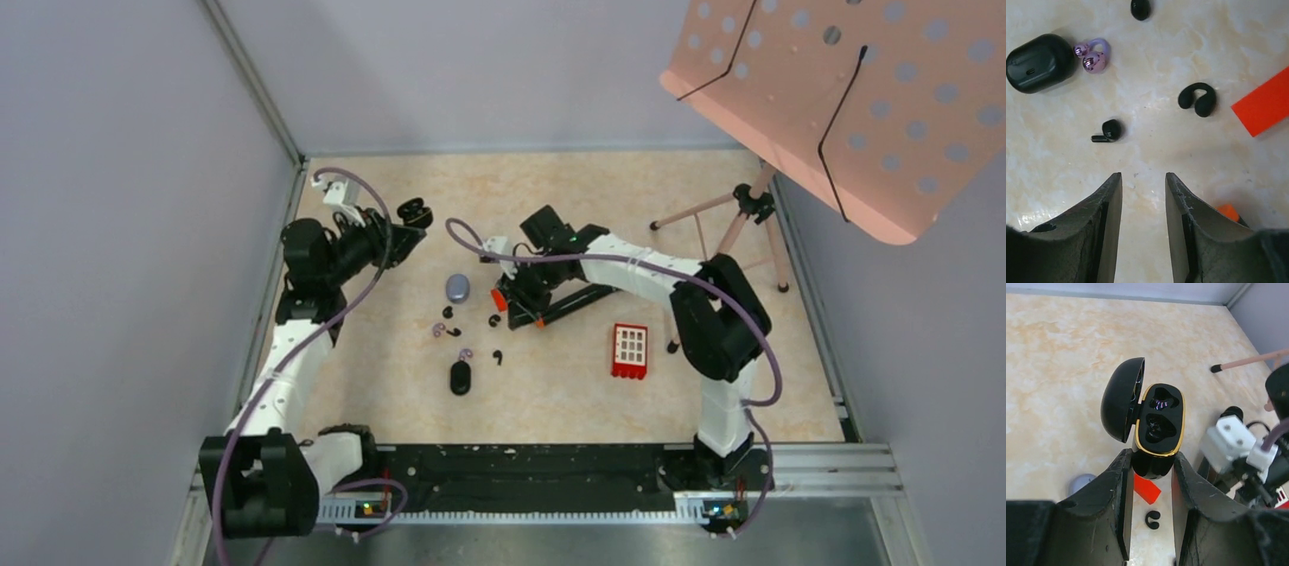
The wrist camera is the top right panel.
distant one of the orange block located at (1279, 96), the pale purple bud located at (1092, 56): the pale purple bud
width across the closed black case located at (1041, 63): 1.5 inches
